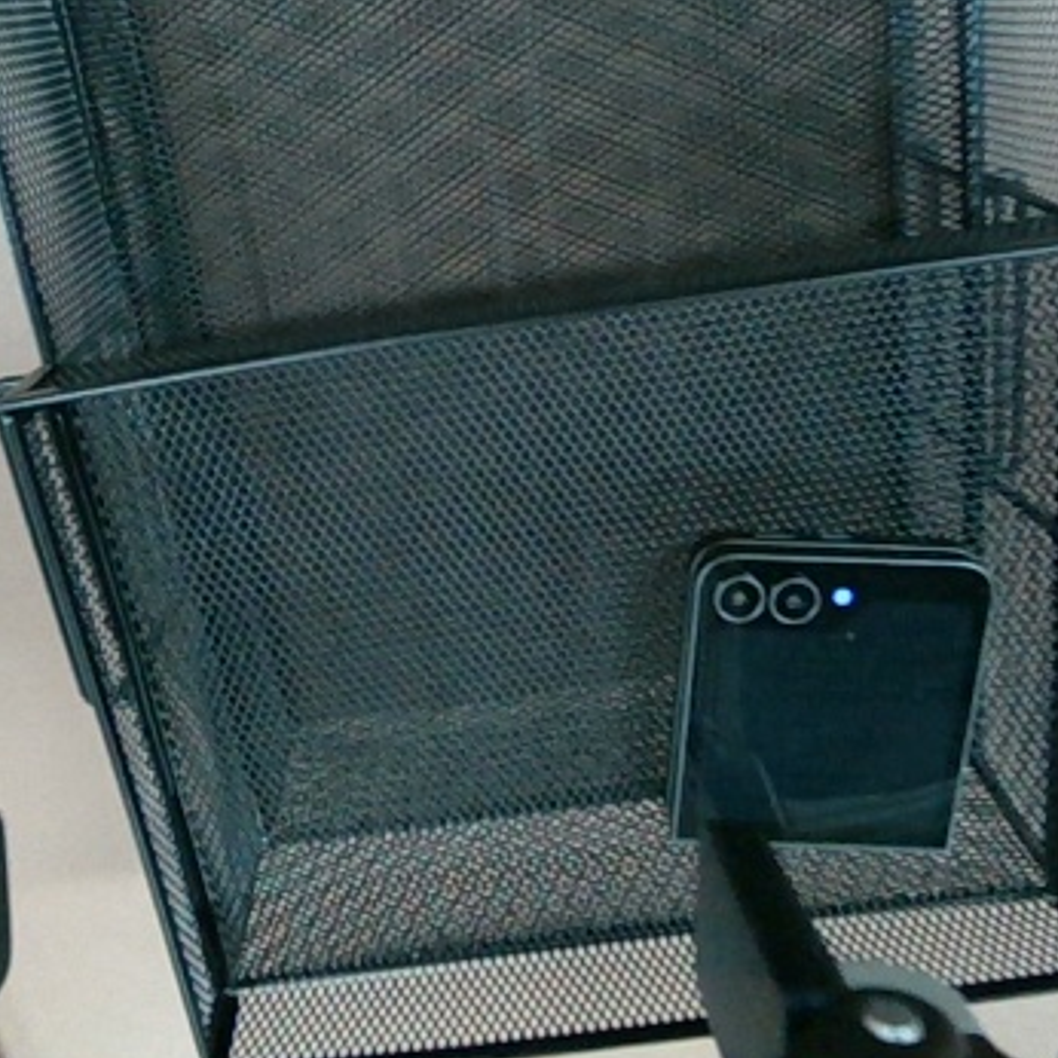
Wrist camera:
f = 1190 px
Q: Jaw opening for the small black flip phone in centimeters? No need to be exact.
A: About 7 centimeters, judging by the image.
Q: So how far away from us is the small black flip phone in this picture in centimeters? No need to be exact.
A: That's 29 centimeters.
